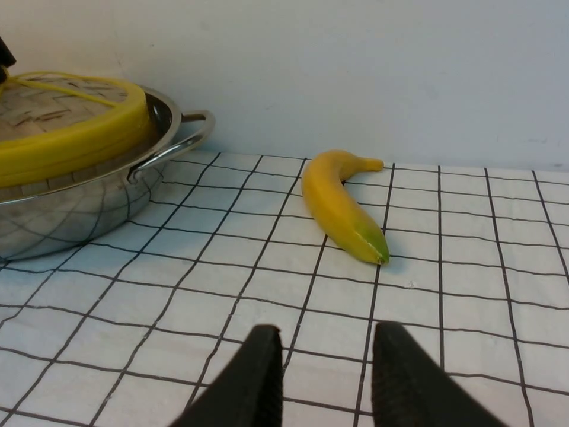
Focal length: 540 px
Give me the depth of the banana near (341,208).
The banana near (341,208) lies at roughly 43.9 cm from the camera.
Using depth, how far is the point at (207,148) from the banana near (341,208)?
Straight-line distance, the point at (207,148) to the banana near (341,208): 22.6 cm.
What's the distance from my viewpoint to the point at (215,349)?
The point at (215,349) is at a depth of 35.3 cm.
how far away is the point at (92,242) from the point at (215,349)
The distance separating the point at (215,349) and the point at (92,242) is roughly 16.9 cm.
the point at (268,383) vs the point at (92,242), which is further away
Looking at the point at (268,383) and the point at (92,242), the one further back is the point at (92,242).
